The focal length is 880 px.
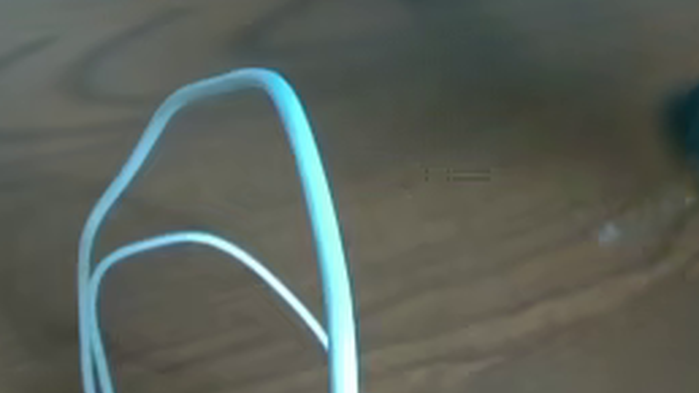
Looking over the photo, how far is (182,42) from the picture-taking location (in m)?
0.547

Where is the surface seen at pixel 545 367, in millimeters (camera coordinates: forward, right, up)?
(480, 106, -92)

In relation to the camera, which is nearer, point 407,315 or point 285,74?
point 407,315

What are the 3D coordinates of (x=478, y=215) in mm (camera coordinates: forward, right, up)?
(525, 76, -11)

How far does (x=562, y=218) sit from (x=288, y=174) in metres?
0.168

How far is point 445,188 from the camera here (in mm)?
531

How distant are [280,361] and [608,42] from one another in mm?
348

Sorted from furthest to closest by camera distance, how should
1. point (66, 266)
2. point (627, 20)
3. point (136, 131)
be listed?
point (627, 20)
point (136, 131)
point (66, 266)

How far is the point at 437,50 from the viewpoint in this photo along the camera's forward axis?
0.593m

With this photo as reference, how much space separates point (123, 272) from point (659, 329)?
0.303 metres

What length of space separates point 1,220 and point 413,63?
0.274 metres

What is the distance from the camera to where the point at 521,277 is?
19.99 inches

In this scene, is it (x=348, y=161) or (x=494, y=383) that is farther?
(x=348, y=161)

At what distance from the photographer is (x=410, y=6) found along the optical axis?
0.608 metres

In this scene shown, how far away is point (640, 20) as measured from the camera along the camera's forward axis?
2.146 ft

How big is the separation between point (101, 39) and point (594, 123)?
323 millimetres

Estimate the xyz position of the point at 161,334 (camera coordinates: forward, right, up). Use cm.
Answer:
(44.3, -9.4, -6.9)

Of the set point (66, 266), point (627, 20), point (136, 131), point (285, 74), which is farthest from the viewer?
point (627, 20)

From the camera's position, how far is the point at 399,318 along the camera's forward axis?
1.564ft

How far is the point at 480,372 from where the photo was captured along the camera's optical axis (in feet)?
1.542

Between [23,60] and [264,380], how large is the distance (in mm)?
238

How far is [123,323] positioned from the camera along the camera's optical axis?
44.2 cm
